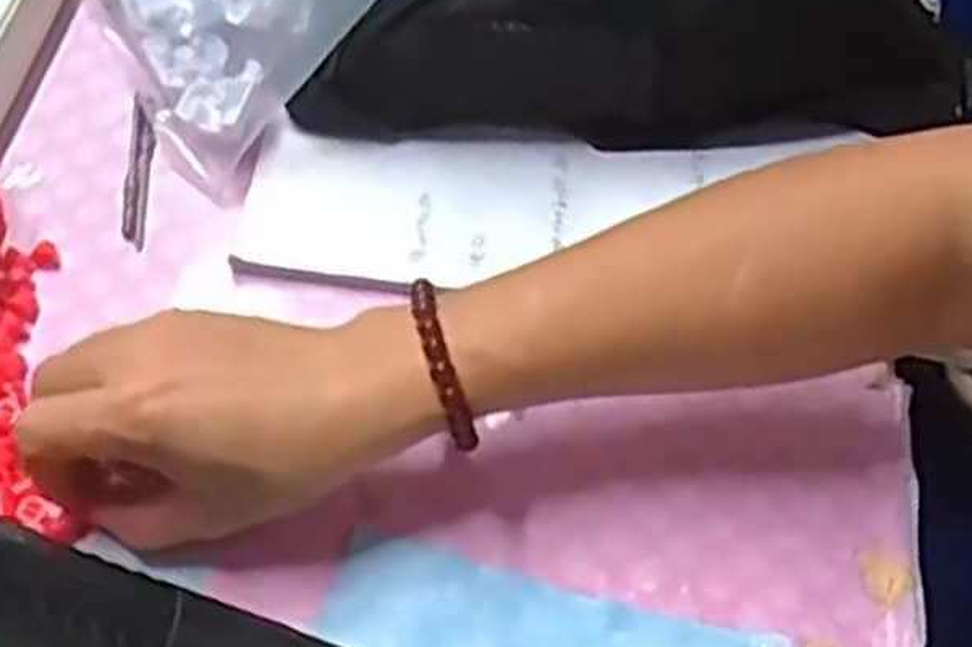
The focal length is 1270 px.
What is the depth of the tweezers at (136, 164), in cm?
50.7
